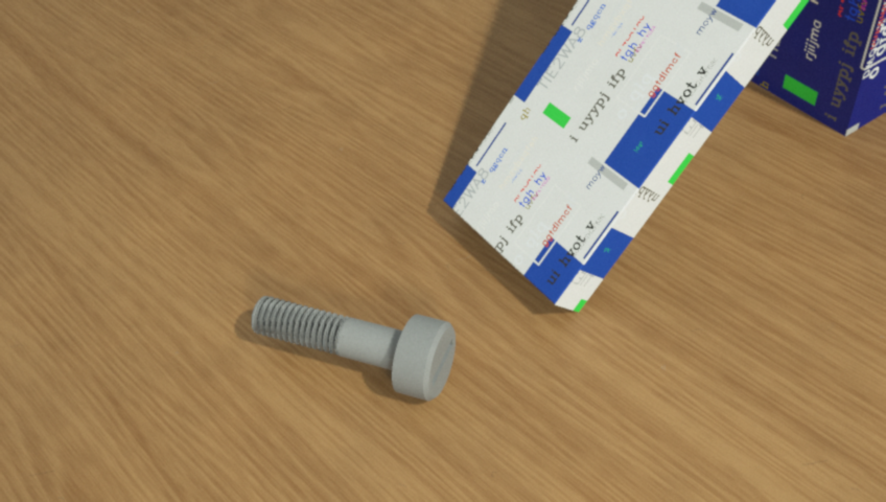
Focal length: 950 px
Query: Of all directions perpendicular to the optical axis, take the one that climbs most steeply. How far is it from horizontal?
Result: approx. 45°
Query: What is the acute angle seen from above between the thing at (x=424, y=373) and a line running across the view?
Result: approx. 21°
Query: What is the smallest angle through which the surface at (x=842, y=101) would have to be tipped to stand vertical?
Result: approx. 0°
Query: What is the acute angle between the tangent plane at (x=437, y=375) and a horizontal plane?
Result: approx. 90°
